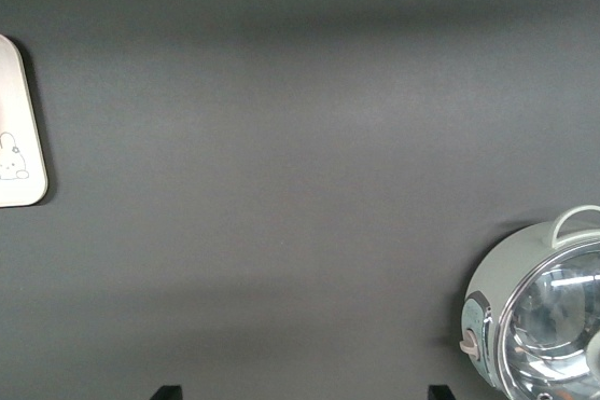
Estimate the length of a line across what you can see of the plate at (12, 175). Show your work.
Physical span: about 21.1 cm
Edge pixels: (12, 43), (12, 205)
Apparent span = 205 - 43 = 162 px
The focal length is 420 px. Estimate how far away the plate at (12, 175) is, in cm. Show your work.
Distance from the camera = focal length * physical span / apparent span = 420 * 21.1 / 162 = 54.7 cm
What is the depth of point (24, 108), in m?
0.553
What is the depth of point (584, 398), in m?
0.466
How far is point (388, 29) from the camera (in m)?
0.528
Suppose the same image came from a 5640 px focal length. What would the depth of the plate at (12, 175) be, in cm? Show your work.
Distance from the camera = focal length * physical span / apparent span = 5640 * 21.1 / 162 = 734.6 cm
